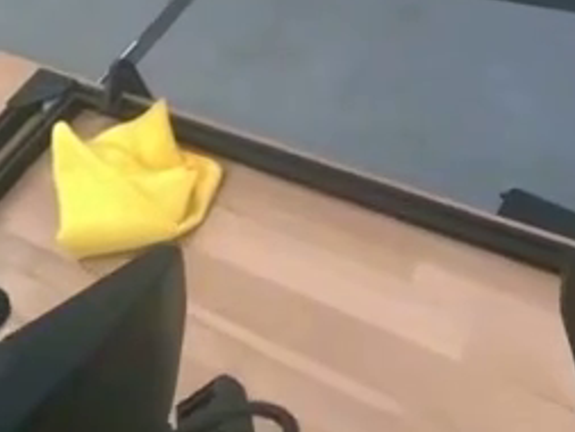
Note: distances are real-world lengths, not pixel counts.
pixel (123, 53) to pixel (532, 92) dist	1.3 metres
larger camera distance pixel (407, 237) or pixel (417, 32)	Pixel (417, 32)
more distant of pixel (532, 92) / pixel (19, 7)	Pixel (19, 7)
camera proximity pixel (305, 26) vs pixel (555, 187)	Pixel (555, 187)
distance from pixel (19, 7) to pixel (407, 237)	2.4 metres
range to pixel (123, 53)	2.4 metres
